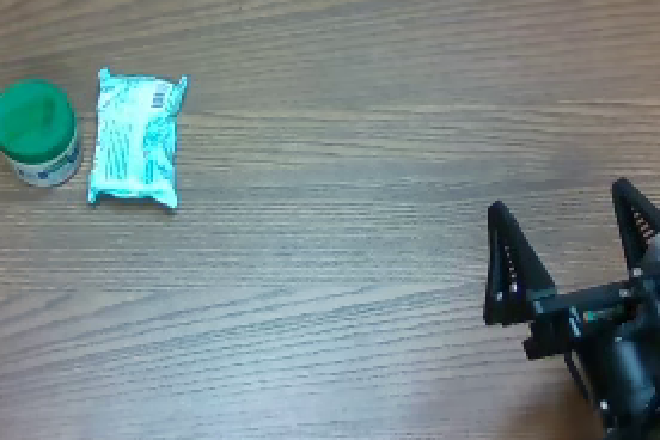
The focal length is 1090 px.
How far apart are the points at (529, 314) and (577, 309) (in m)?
0.029
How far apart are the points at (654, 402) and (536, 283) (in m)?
0.099
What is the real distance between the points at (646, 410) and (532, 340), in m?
0.081
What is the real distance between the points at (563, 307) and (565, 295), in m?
0.008
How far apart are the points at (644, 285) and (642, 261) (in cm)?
1.7
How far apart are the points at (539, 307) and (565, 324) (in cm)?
1.9
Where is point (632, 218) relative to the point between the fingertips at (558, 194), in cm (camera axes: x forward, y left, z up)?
1.0, -5.5, -1.7
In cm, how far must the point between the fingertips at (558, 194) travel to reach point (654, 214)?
6.3
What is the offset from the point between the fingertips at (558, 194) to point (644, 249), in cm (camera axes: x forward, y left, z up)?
1.0, -6.3, -3.9
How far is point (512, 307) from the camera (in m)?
0.692
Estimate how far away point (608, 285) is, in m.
0.687
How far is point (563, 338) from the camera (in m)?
0.678
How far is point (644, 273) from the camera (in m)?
0.754
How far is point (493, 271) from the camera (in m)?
0.733
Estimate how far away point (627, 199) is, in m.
0.754
